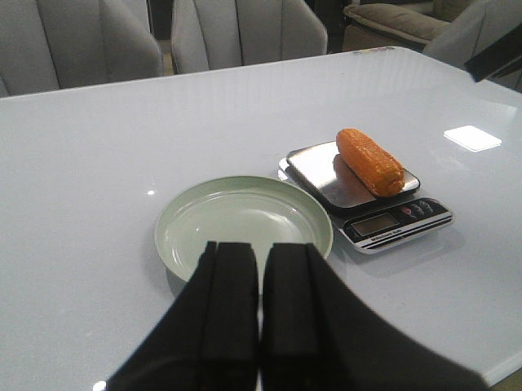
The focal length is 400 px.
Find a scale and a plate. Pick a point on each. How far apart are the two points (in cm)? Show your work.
Scale: at (376, 224), depth ≈ 46.6 cm
Plate: at (262, 212), depth ≈ 50.4 cm
Difference in the image plane ≈ 13.3 cm
Depth difference = 50.4 - 46.6 = 3.8 cm
Total distance = √(difference in the image plane² + depth difference²) = √(13.3² + 3.8²) = 13.8 cm
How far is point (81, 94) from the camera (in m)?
0.803
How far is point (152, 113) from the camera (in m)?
0.743
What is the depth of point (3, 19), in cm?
94.6
